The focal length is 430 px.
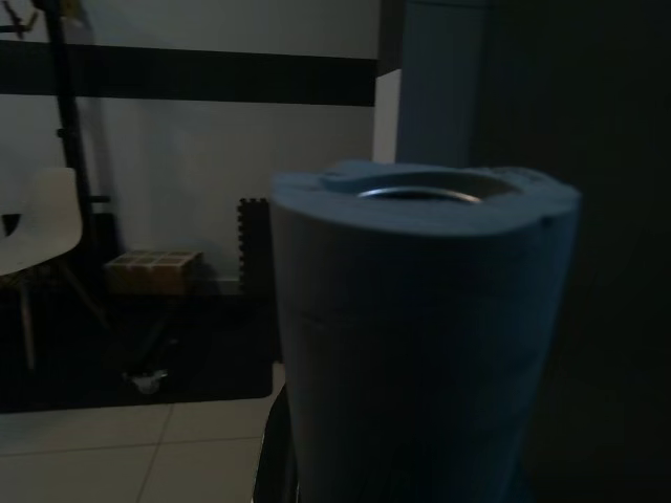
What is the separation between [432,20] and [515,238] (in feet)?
2.03

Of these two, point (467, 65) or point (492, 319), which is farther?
point (467, 65)

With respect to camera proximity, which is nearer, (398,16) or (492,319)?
(492,319)

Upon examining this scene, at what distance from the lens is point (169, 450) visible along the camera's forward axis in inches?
46.95

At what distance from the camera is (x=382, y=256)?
6.1cm

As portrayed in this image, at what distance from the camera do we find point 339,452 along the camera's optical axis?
0.07 meters

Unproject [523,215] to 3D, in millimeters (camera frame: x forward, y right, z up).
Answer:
(66, 29, 6)

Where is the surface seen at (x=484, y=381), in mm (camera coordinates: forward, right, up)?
(66, 23, -20)

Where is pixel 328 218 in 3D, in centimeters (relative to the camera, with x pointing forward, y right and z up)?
(6.2, -0.1, 0.5)

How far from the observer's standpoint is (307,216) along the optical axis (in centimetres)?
6.3

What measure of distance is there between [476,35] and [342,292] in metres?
0.64

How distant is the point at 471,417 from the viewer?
0.221 feet

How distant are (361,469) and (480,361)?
0.095ft

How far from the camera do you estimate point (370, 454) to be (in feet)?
0.23

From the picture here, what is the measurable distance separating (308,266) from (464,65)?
62.9 centimetres

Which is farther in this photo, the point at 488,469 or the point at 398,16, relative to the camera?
the point at 398,16

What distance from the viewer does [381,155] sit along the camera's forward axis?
28.12 inches

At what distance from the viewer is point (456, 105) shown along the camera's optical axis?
620mm

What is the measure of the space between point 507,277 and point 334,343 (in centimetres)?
2.8

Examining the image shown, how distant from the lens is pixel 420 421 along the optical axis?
0.07 m
